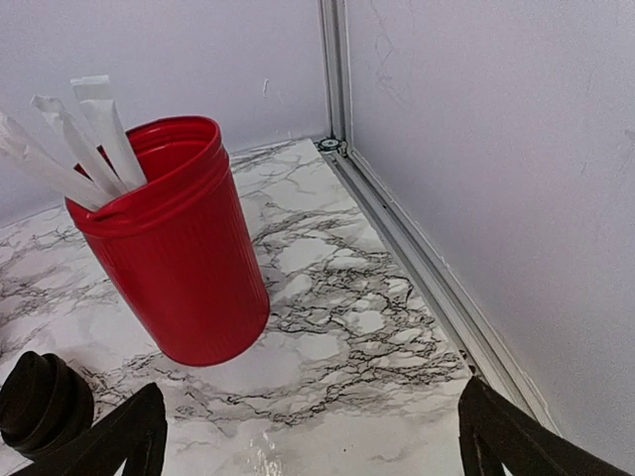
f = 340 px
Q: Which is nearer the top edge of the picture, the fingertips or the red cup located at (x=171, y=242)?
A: The red cup located at (x=171, y=242).
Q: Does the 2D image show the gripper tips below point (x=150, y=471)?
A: No.
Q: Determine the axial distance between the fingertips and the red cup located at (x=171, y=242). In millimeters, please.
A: Approx. 88 millimeters.
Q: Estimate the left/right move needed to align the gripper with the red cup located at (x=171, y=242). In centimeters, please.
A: Left by 7.2 centimeters.
